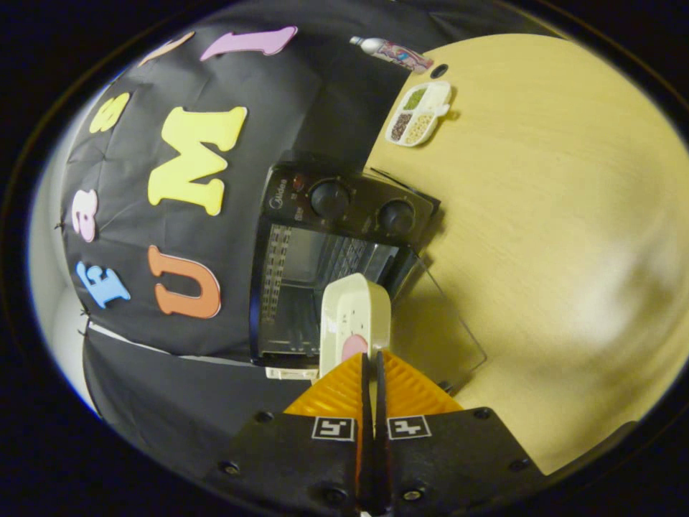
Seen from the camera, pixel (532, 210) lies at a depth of 147 mm.
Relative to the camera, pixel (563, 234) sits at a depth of 117 mm.
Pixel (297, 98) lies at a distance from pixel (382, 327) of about 662 mm.
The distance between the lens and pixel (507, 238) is 173 mm.
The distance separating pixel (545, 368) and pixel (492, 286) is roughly 103 mm.
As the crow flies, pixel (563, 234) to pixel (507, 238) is 59 mm.
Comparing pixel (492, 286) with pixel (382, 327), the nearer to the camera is pixel (382, 327).
